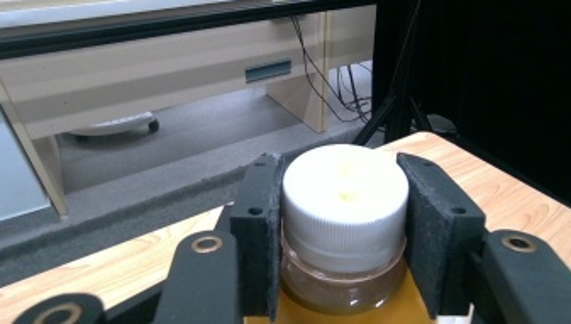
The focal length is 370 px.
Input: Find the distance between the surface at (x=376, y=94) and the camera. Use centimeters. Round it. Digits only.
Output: 153
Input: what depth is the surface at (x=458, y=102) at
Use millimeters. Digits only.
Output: 1593
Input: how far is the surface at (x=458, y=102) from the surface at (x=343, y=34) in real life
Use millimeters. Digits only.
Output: 595
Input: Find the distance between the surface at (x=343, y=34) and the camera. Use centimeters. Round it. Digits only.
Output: 164
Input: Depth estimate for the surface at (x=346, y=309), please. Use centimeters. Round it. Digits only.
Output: 8
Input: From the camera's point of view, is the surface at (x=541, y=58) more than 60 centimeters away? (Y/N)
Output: Y
